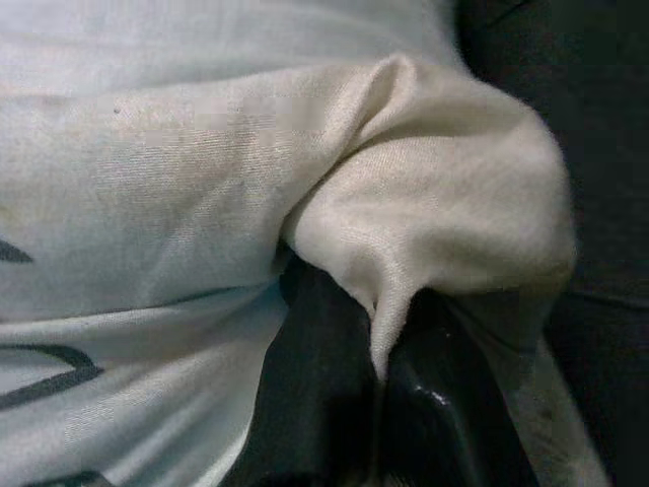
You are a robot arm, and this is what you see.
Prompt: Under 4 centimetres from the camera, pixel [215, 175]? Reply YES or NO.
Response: NO

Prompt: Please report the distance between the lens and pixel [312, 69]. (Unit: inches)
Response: Around 3.0 inches.

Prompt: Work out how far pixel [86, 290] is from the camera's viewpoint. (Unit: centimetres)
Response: Maybe 7.3 centimetres.

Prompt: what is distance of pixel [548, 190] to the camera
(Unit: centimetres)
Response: It's about 7.0 centimetres away.

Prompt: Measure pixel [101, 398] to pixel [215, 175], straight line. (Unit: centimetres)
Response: About 5.0 centimetres, straight-line.

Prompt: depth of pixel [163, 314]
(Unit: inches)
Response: The depth is 3.0 inches.

